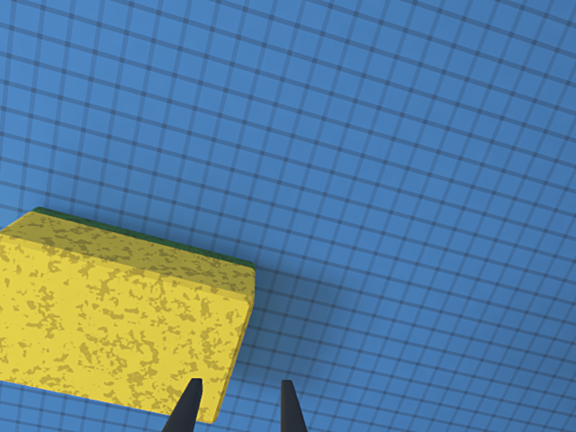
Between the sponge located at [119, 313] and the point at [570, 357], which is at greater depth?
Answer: The point at [570, 357].
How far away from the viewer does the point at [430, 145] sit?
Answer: Approx. 20.9 centimetres.
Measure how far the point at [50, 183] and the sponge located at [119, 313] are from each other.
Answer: Approx. 6.8 centimetres.
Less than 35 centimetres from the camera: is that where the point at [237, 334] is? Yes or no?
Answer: Yes.
